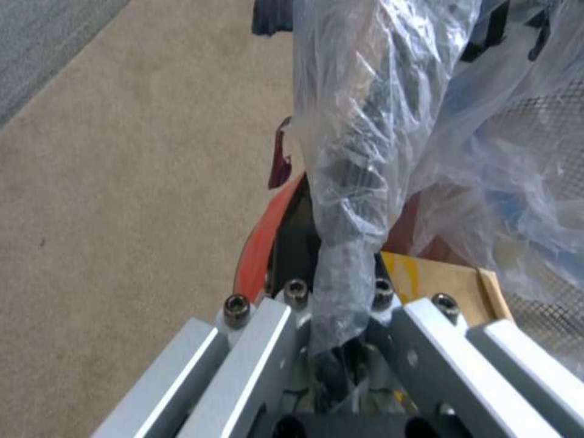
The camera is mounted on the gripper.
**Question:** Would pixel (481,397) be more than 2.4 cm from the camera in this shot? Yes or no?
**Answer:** yes

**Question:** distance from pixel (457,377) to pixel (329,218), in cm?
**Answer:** 4.5 cm

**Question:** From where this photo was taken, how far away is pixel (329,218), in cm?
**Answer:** 9.1 cm

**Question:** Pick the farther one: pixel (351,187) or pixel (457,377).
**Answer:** pixel (351,187)

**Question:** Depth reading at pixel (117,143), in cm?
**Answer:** 57.2 cm

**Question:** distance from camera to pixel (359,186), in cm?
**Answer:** 8.9 cm

